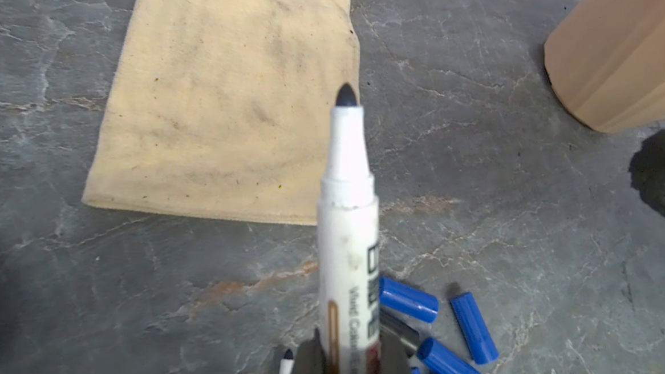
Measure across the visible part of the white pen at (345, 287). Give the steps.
Physical size ≈ 1.2 cm
Opposite edges: (319, 288), (378, 287)
Size in pixels = √((378 - 319)² + (288 - 287)²) = 59 px
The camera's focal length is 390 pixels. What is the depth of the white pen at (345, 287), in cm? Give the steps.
Depth = focal length · physical size / size in pixels = 390 · 1.2 / 59 = 7.9 cm
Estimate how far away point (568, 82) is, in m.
0.338
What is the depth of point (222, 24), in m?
0.228
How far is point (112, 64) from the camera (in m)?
0.201
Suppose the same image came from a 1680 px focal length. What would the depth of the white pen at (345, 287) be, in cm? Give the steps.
Depth = focal length · physical size / size in pixels = 1680 · 1.2 / 59 = 34.2 cm
